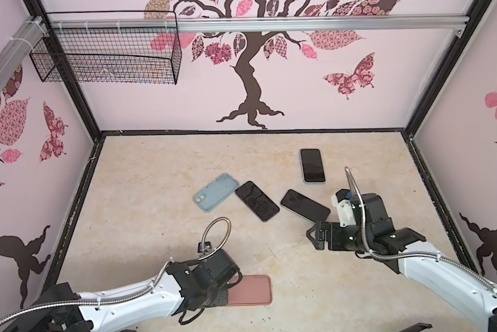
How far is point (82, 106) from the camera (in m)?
1.136
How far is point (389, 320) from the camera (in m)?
0.825
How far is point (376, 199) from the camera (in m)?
0.684
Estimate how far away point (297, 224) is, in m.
0.995
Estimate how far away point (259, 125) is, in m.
1.263
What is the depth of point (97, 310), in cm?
46.4
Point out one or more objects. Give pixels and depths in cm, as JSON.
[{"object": "pink phone case", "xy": [312, 170], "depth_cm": 114.0}, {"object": "black phone purple edge", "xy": [264, 211], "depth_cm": 100.1}, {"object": "black phone", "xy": [308, 208], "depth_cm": 103.6}]
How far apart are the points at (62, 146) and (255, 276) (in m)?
0.725
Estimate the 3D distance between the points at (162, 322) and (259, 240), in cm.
33.2
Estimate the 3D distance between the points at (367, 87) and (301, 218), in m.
0.529
